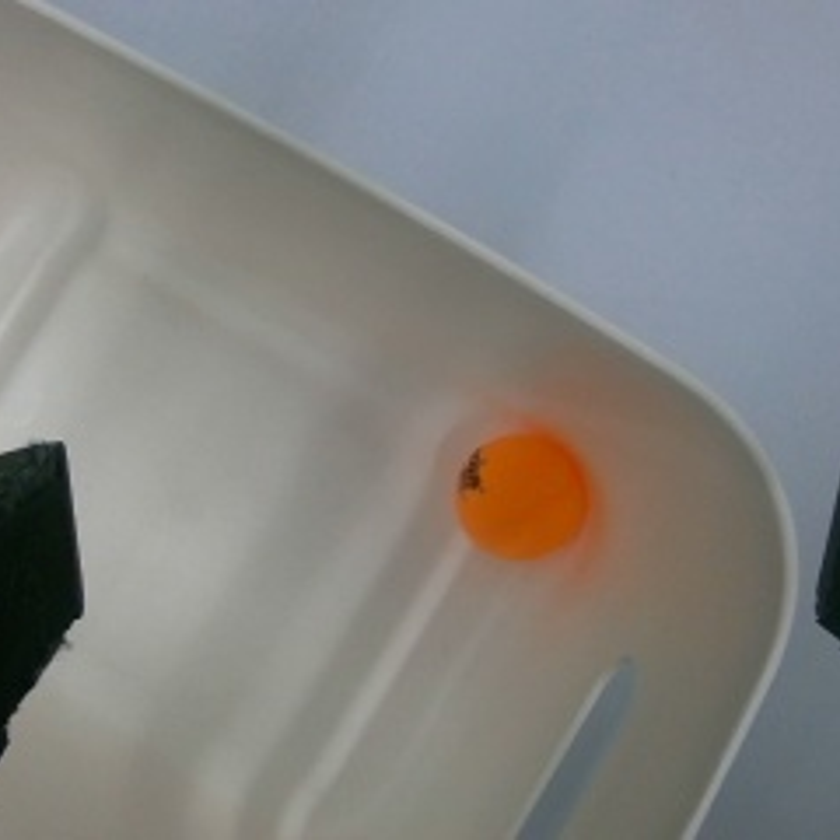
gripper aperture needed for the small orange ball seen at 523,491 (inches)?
~1.9 inches.

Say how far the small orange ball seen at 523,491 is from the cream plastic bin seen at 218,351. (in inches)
~4.8 inches.

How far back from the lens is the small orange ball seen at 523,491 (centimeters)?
~26.3 centimeters.

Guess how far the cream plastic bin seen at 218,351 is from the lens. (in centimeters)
~28.0 centimeters.

